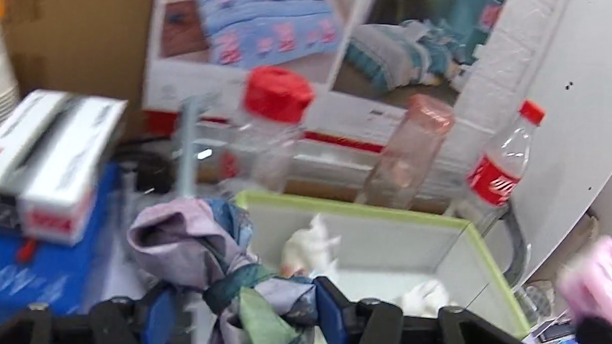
**Question:** The red-capped jar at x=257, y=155 doesn't move, so does the cloth at x=266, y=318 have to travel farther from the camera or closer to the camera to get to it?
**Answer:** farther

**Question:** Does the red-capped jar come in narrower than 4 centimeters?
**Answer:** no

**Question:** Where is the cloth at x=266, y=318 vertically in the frame compared to the red-capped jar, up or down?
**Answer:** down

